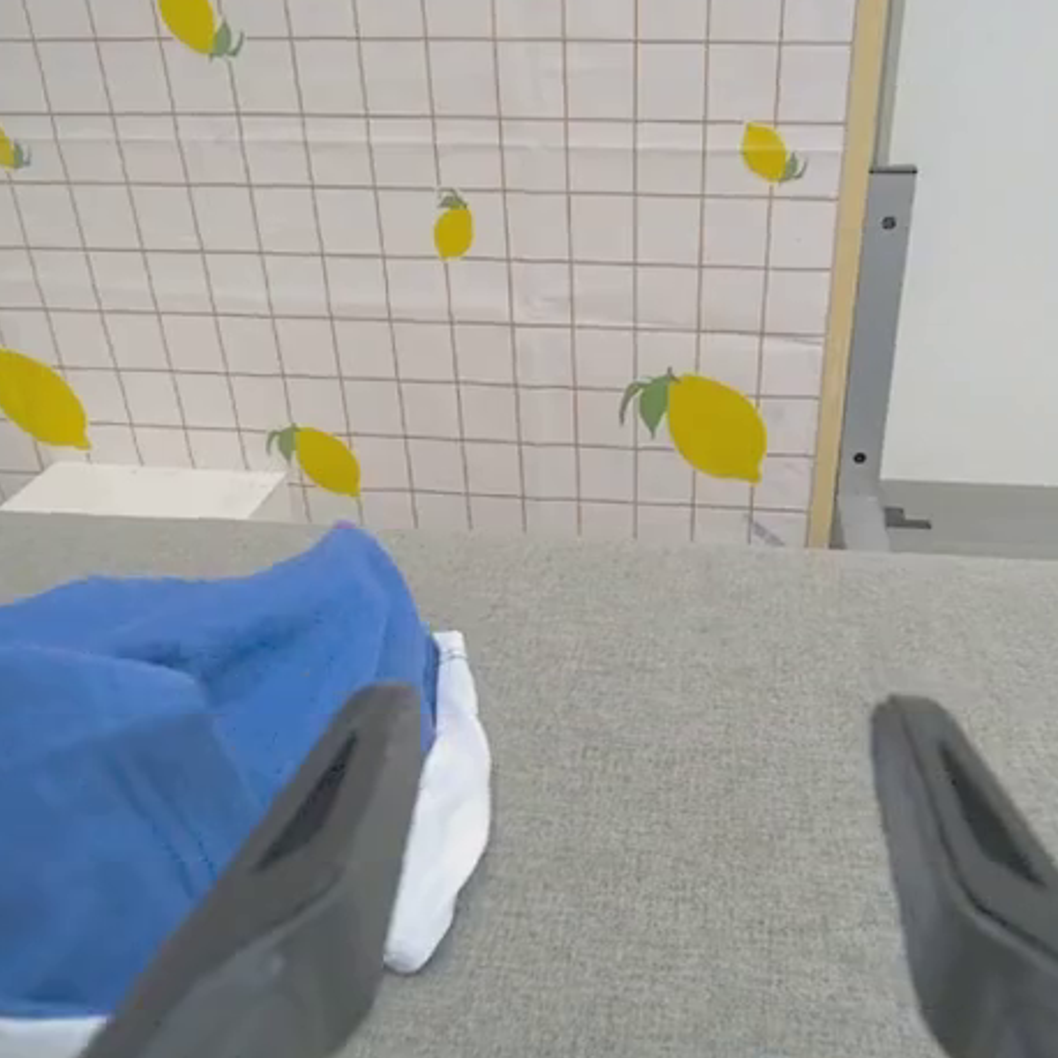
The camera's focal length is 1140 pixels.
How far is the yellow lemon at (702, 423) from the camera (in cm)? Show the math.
Actual size ≈ 12.3 cm
Edge pixels: (628, 386), (763, 453)
Size in the image = √((763 − 628)² + (453 − 386)²) = 151 px
Distance from the camera = focal length × actual size ÷ size in the image = 1140 × 12.3 ÷ 151 = 92.9 cm
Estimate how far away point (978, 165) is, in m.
0.959
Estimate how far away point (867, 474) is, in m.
1.093
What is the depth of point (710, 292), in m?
0.874
